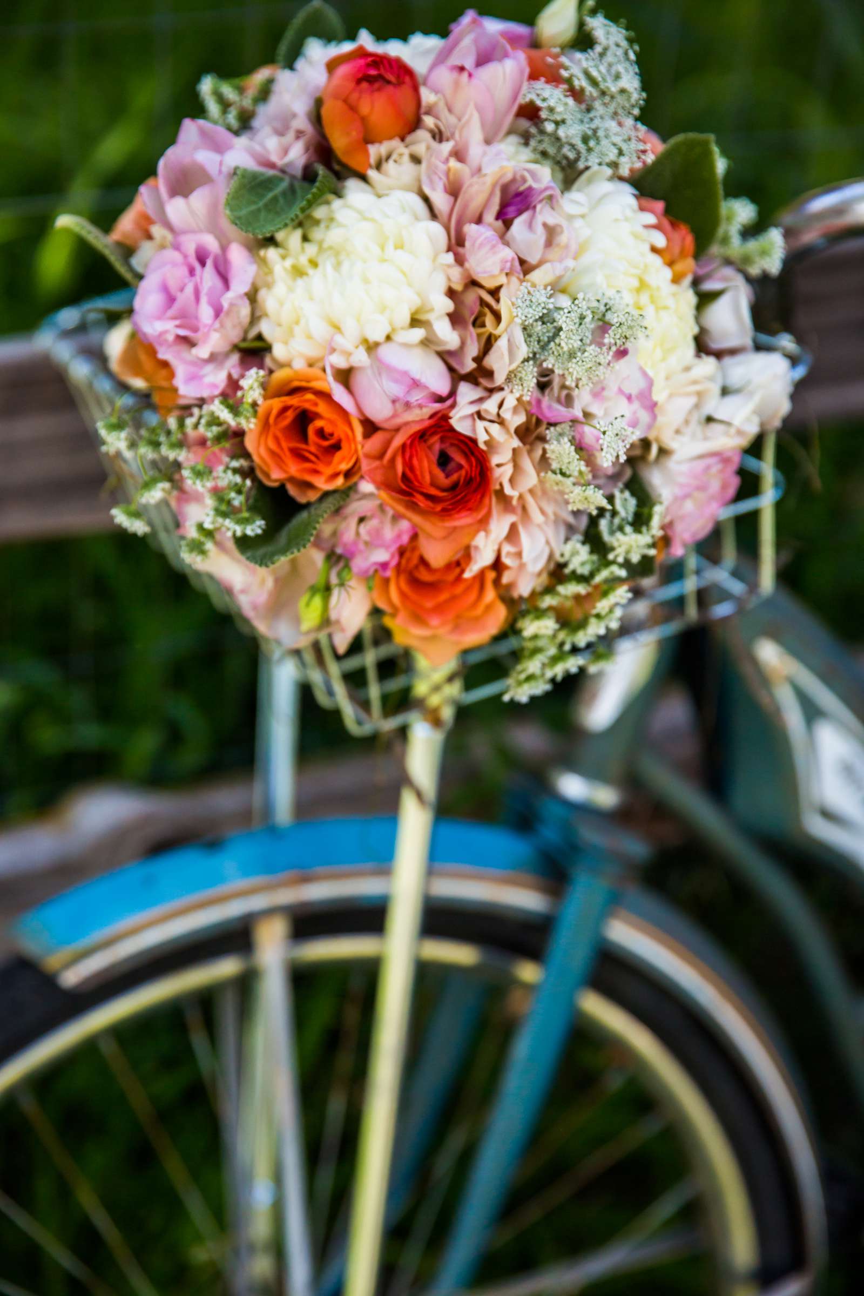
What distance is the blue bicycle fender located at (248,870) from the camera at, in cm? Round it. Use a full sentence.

In camera coordinates, the blue bicycle fender located at (248,870) has a depth of 111cm.

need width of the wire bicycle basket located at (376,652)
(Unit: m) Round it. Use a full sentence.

The breadth of the wire bicycle basket located at (376,652) is about 0.34m.

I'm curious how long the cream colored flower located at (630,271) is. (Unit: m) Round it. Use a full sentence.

Physically, the cream colored flower located at (630,271) is about 0.09m in length.

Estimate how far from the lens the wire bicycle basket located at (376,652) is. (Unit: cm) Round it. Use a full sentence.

Seen from the camera, the wire bicycle basket located at (376,652) lies at a depth of 98cm.

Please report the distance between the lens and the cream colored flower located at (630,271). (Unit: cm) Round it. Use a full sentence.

In this image, the depth of the cream colored flower located at (630,271) is roughly 83cm.

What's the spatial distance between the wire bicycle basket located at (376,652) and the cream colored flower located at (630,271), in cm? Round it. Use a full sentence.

Measured in 3D, the distance from the wire bicycle basket located at (376,652) to the cream colored flower located at (630,271) is 25cm.

